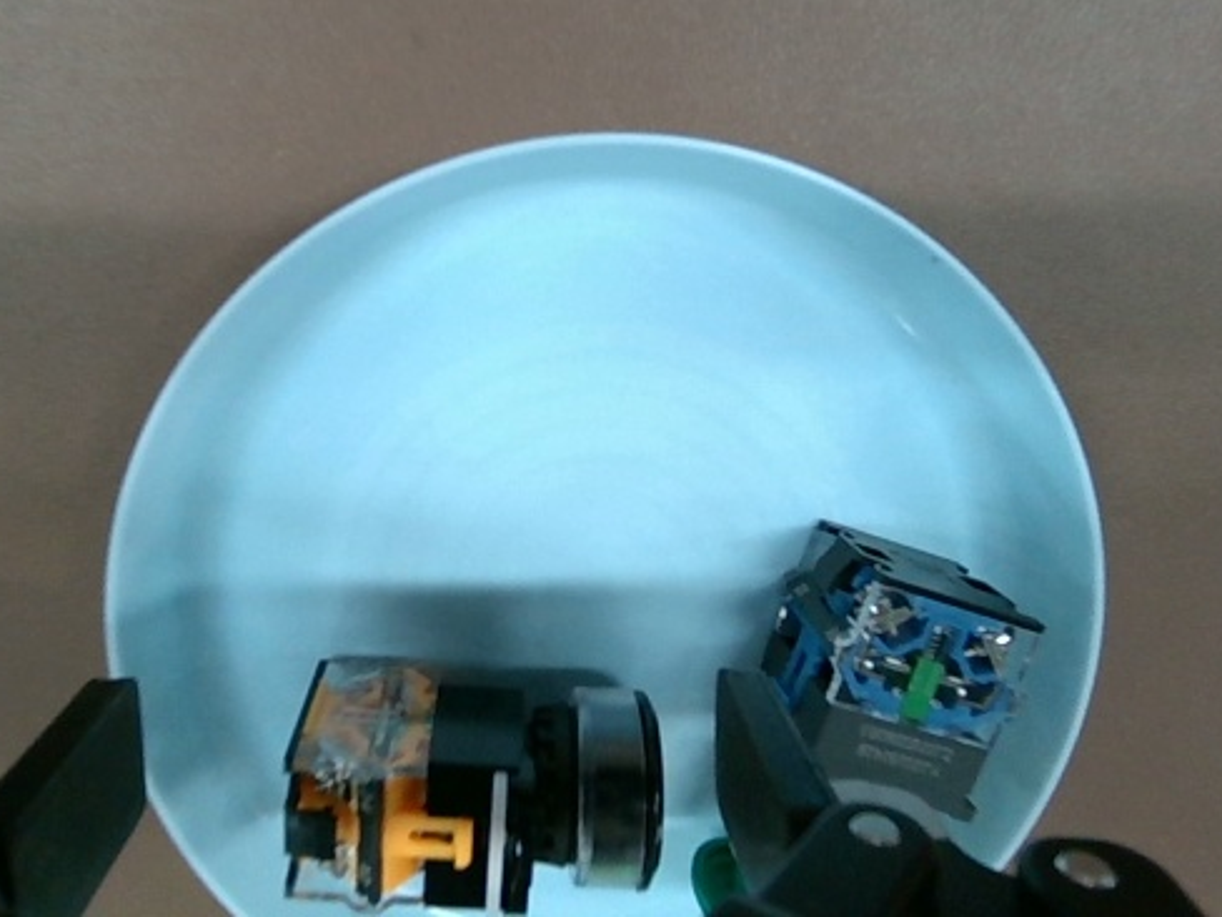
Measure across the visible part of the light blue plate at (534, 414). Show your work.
Real span ≈ 17.8 cm
Opposite edges: (116, 526), (1098, 526)
Span in the image = 1098 - 116 = 982 px
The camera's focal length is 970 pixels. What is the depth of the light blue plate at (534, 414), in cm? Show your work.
Distance = focal length * real span / span in the image = 970 * 17.8 / 982 = 17.6 cm
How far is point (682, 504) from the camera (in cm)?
19.4
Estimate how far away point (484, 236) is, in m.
0.18
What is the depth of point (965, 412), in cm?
18.6
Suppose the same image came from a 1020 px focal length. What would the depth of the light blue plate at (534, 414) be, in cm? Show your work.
Distance = focal length * real span / span in the image = 1020 * 17.8 / 982 = 18.5 cm
